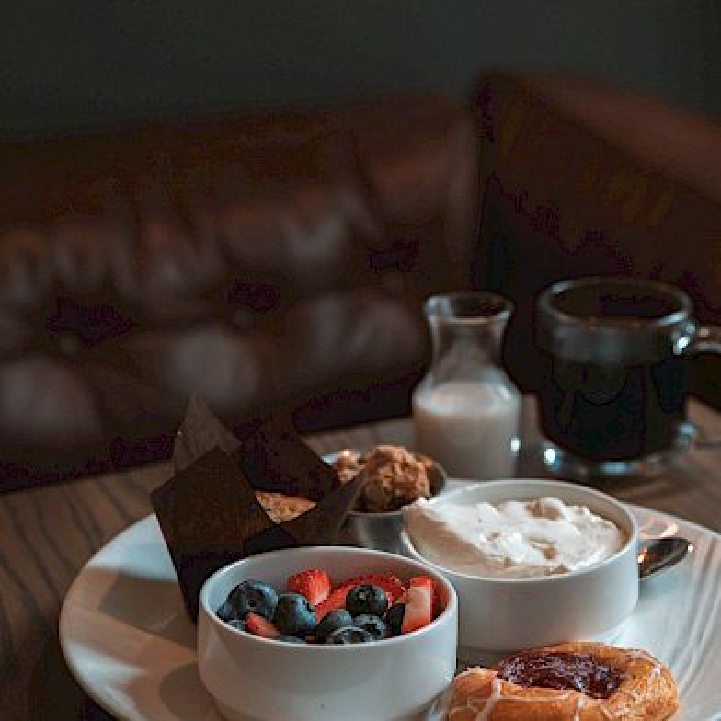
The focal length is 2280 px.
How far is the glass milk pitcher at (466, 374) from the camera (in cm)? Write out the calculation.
Edges: (466, 290), (466, 479)
True size ~ 9.6 cm
Size in the image = 479 - 290 = 189 px
Depth = focal length * true size / size in the image = 2280 * 9.6 / 189 = 115.8 cm
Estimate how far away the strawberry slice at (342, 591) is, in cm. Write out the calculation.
Edges: (313, 606), (403, 591)
True size ~ 3.7 cm
Size in the image = sqrt((403 - 313)**2 + (606 - 591)**2) = 91 px
Depth = focal length * true size / size in the image = 2280 * 3.7 / 91 = 92.7 cm
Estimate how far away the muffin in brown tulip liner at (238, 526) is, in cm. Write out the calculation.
Edges: (285, 431), (192, 620)
True size ~ 9.1 cm
Size in the image = sqrt((285 - 192)**2 + (620 - 431)**2) = 211 px
Depth = focal length * true size / size in the image = 2280 * 9.1 / 211 = 98.3 cm
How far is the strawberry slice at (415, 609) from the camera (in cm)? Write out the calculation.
Edges: (421, 577), (414, 631)
True size ~ 2.2 cm
Size in the image = sqrt((421 - 414)**2 + (631 - 577)**2) = 54 px
Depth = focal length * true size / size in the image = 2280 * 2.2 / 54 = 92.9 cm
